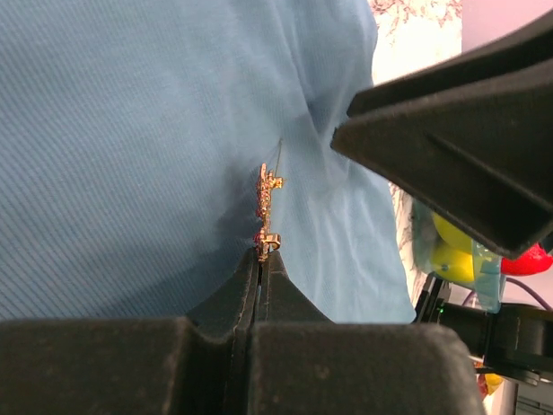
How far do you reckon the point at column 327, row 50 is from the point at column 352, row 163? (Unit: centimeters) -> 7.7 cm
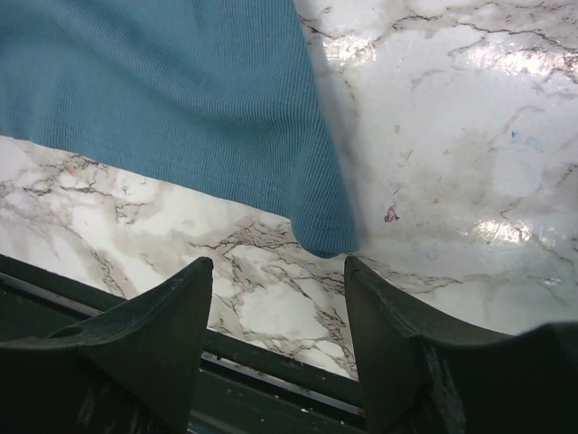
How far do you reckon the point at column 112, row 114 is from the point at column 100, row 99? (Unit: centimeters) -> 1.2 cm
